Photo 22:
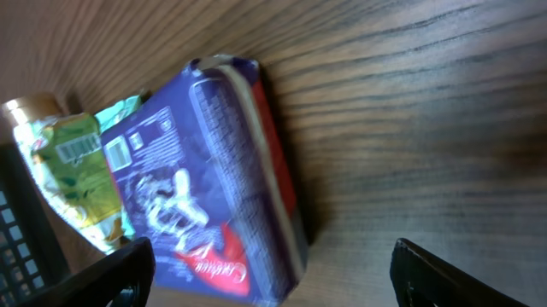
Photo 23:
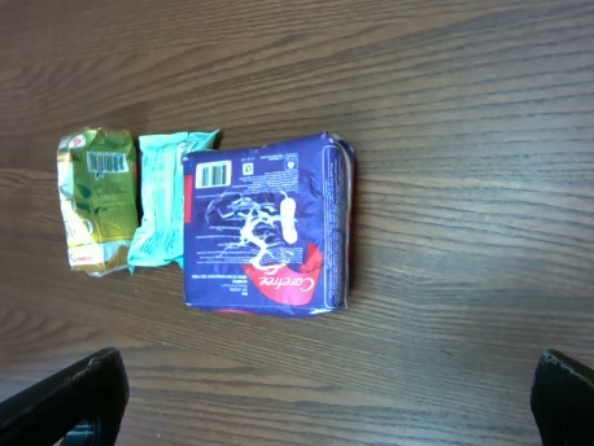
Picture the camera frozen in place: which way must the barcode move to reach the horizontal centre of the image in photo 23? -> right
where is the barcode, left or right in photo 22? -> left
